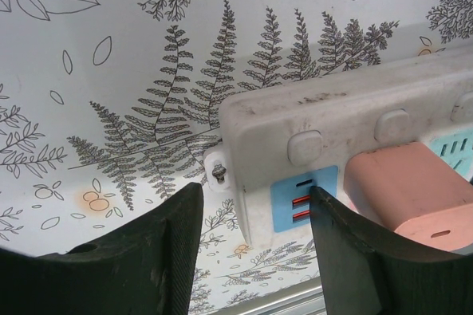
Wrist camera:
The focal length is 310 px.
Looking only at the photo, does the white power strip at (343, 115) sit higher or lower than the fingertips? The white power strip at (343, 115) is higher in the photo.
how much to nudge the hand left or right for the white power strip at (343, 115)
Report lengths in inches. Close to 1.4 inches to the right.
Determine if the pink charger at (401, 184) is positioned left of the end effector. No.
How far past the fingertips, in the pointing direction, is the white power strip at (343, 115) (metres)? Roughly 0.013 metres ahead of the tips.
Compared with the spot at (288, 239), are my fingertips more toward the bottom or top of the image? The fingertips are closer to the top edge than the spot at (288, 239).
